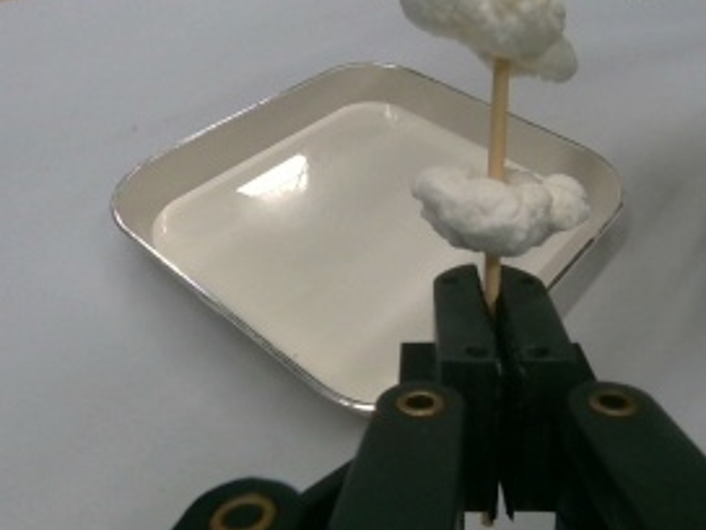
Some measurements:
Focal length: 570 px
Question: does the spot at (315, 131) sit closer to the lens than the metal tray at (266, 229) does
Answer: No

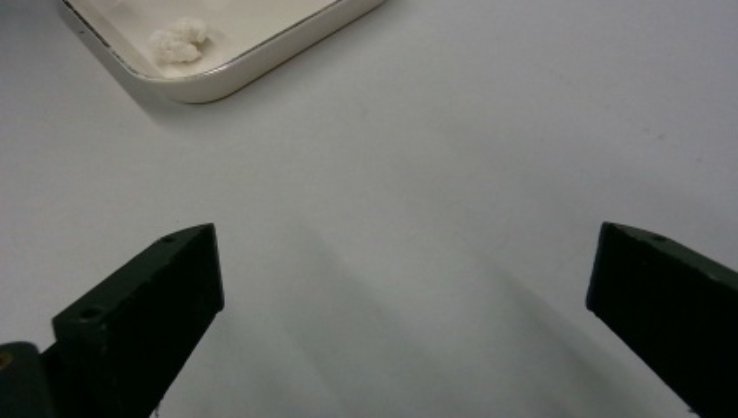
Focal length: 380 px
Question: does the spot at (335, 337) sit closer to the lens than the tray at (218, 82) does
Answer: Yes

